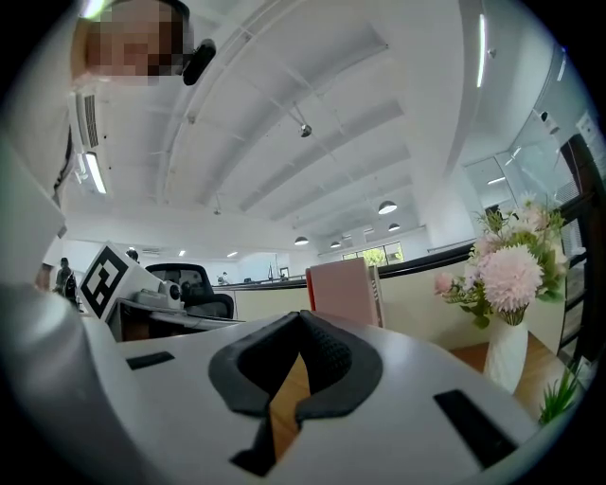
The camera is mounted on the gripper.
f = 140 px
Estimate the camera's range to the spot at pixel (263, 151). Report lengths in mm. Roughly 2809 mm from the viewpoint.
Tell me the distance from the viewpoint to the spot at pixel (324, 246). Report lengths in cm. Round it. I'd estimate 670 cm.
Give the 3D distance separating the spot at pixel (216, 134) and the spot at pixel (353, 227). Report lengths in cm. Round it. ~611 cm
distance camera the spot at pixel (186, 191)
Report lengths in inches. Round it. Roughly 128 in from the viewpoint.
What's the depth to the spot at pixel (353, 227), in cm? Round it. The camera is 643 cm from the spot at pixel (353, 227).
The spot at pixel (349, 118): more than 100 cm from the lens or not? Yes
